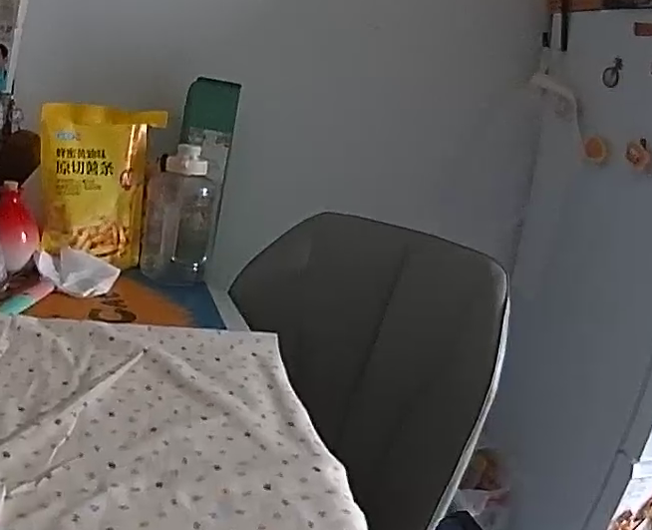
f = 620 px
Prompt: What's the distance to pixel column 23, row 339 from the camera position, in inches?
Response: 25.9 inches.

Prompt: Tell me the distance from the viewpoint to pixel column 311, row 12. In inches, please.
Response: 46.9 inches.

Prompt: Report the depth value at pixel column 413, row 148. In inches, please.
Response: 52.2 inches.

